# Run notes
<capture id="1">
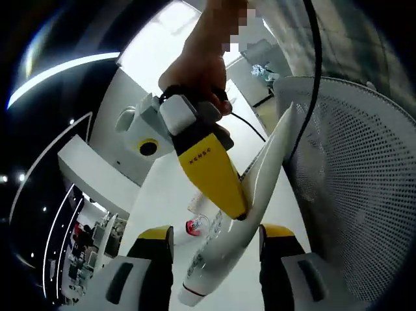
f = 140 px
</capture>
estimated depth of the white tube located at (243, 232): 0.071 metres.
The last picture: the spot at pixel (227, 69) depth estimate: 1.851 metres.
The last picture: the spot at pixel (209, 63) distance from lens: 0.139 metres.
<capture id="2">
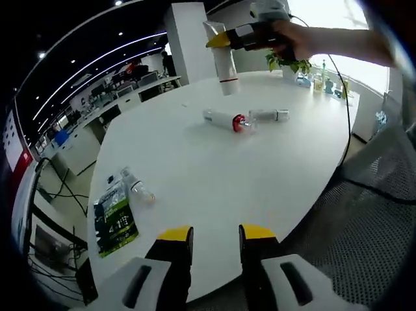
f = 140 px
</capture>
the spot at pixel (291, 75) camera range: 0.760 metres.
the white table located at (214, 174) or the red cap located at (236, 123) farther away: The red cap.
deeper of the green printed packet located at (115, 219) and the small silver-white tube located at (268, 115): The small silver-white tube.
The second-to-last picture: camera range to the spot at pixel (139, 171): 3.219 metres.
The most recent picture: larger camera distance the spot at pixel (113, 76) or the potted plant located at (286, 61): The spot at pixel (113, 76).
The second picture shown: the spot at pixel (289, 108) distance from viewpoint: 0.418 metres.
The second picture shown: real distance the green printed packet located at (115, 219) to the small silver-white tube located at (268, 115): 0.453 metres.
